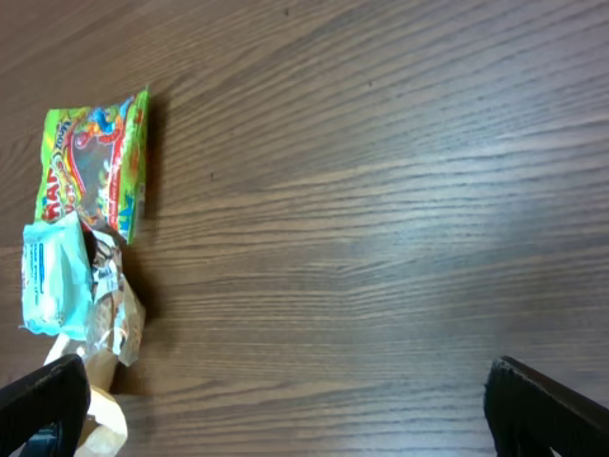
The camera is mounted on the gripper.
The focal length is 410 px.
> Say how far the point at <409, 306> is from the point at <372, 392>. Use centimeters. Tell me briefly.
The point at <409, 306> and the point at <372, 392> sit about 7.4 cm from each other.
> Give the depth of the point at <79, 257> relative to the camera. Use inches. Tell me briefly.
Along the camera's viewing axis, the point at <79, 257> is 15.6 in out.
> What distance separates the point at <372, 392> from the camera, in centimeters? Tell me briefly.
Seen from the camera, the point at <372, 392> lies at a depth of 31.6 cm.
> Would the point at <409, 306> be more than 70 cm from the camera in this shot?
No
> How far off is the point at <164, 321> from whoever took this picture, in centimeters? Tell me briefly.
Looking through the camera, the point at <164, 321> is about 39.6 cm away.
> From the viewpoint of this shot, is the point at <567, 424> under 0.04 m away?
No
